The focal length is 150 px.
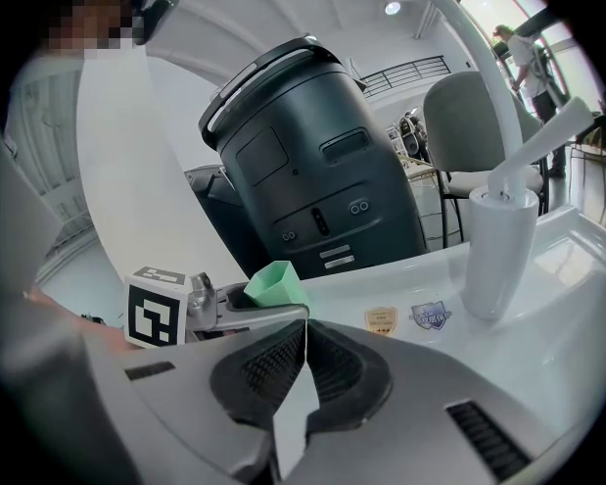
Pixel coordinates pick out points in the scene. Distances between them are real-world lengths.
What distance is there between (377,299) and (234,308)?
17.5 cm

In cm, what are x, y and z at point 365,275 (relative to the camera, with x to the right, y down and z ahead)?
(8.9, 4.7, 19.7)

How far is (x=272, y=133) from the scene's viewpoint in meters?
0.347

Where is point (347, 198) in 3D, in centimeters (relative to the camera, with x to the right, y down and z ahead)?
(11.5, -11.6, 37.1)

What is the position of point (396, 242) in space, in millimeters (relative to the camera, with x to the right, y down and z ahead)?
(272, -1, 384)

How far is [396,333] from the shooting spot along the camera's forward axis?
127 millimetres

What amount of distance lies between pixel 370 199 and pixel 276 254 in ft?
1.162

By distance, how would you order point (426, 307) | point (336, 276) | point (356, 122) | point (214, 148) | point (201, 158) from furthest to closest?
point (201, 158), point (214, 148), point (356, 122), point (336, 276), point (426, 307)

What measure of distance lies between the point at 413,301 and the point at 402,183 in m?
0.334

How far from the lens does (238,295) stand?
18.5cm

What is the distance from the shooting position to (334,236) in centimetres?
42.3

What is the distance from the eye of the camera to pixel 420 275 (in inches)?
5.98

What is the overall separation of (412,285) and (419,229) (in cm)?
33.2

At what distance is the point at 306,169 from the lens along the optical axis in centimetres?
36.5

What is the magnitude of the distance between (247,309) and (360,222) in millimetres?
349

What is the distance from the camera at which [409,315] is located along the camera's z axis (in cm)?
13.3

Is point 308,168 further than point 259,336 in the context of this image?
Yes

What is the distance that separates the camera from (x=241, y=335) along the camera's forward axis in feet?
0.237

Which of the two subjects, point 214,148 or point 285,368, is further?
point 214,148

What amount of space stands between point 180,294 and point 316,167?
37.6cm

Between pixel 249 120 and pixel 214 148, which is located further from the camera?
pixel 214 148

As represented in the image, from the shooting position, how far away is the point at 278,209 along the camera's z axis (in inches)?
17.43

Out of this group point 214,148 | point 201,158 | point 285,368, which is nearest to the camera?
point 285,368
